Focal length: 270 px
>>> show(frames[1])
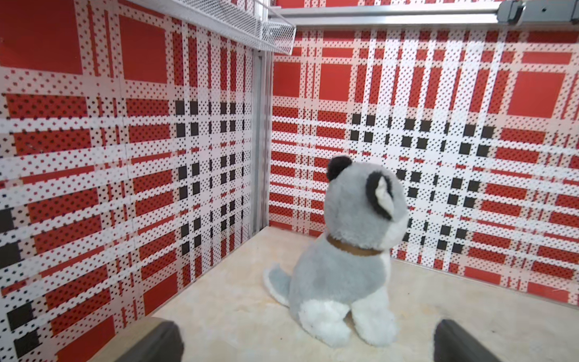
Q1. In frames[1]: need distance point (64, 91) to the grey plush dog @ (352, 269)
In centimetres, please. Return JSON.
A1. {"value_cm": 37.2}

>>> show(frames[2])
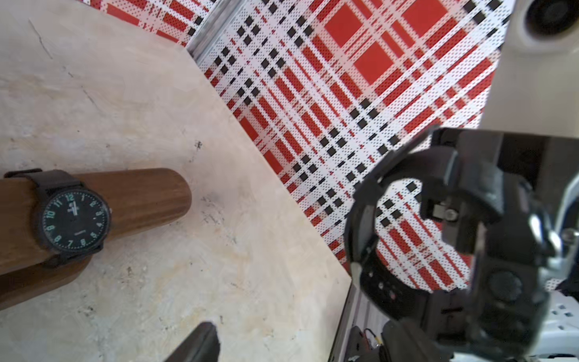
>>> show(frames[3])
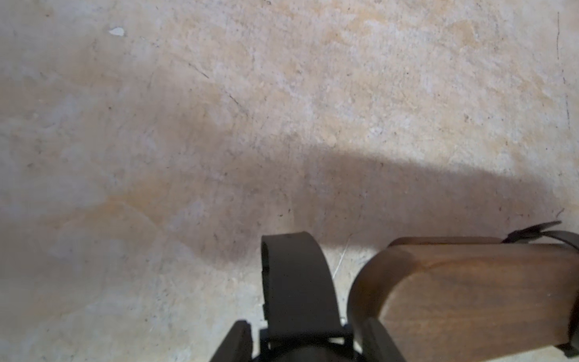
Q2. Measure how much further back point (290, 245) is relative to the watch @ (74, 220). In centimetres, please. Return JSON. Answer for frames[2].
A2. {"value_cm": 34.7}

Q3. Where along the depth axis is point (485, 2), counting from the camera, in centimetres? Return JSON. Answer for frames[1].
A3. {"value_cm": 44.0}

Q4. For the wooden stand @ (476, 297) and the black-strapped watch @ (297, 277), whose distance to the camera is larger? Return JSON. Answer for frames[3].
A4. {"value": "wooden stand"}

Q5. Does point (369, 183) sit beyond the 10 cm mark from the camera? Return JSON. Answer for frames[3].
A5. {"value": true}

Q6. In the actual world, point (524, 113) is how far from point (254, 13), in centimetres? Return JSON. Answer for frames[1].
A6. {"value_cm": 54.0}

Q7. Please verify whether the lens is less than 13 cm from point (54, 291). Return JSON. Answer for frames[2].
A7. {"value": false}

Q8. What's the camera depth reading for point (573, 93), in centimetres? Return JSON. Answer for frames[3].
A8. {"value_cm": 30.4}

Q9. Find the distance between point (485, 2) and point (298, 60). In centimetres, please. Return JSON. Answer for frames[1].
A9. {"value_cm": 35.3}

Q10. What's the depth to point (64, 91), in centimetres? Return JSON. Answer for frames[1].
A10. {"value_cm": 29.7}

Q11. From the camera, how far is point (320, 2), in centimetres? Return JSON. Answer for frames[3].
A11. {"value_cm": 21.1}

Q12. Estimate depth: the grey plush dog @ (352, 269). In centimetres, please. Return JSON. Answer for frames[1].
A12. {"value_cm": 33.3}

